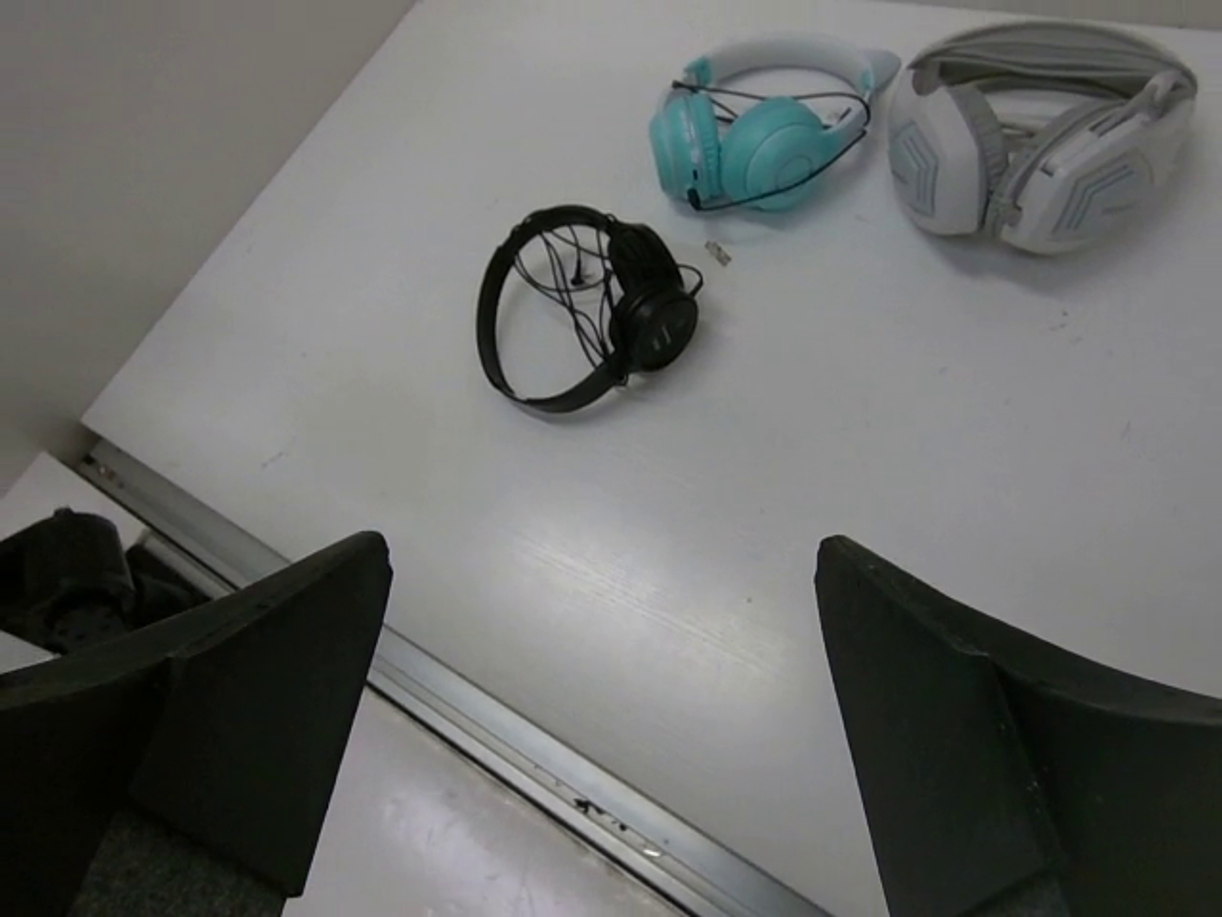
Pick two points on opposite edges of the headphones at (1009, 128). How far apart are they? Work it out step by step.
Real size ≈ 18.0 cm
Edge pixels: (893, 107), (1172, 159)
Apparent size = √((1172 − 893)² + (159 − 107)²) = 284 px
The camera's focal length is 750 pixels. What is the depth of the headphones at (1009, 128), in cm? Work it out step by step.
Distance = focal length × real size / apparent size = 750 × 18.0 / 284 = 47.5 cm
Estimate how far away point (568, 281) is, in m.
0.647
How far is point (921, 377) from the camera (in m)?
0.521
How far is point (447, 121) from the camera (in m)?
0.788
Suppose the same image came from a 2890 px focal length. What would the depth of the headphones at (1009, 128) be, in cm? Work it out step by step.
Distance = focal length × real size / apparent size = 2890 × 18.0 / 284 = 183.2 cm
